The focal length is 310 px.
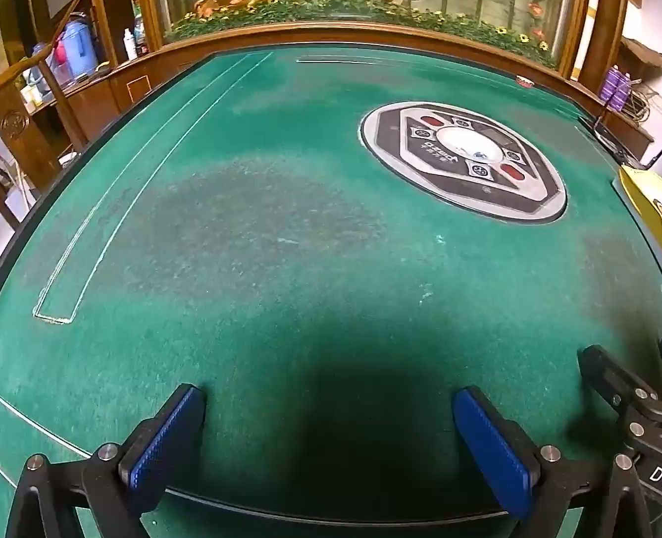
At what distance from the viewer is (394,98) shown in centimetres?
29.6

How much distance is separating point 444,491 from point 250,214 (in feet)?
0.558

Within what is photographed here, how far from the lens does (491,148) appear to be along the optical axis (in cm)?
23.4

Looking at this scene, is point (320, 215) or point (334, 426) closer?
point (334, 426)

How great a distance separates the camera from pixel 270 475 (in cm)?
9.1

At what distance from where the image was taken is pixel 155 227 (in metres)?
0.169

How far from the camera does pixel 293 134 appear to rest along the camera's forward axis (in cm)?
23.5

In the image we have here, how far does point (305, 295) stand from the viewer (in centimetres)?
13.9

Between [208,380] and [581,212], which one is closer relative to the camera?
[208,380]

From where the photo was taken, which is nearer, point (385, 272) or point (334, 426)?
point (334, 426)

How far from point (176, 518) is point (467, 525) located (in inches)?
4.45

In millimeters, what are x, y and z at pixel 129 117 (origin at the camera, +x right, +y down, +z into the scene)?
(-261, -208, 301)

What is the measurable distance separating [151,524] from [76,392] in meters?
0.076

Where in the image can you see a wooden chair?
[1,121]

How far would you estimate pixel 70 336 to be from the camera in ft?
0.399

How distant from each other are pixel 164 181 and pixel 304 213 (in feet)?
0.396

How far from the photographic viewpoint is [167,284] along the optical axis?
0.143 metres

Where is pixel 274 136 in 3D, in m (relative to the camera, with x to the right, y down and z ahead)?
(-0.046, -0.111, 0.233)
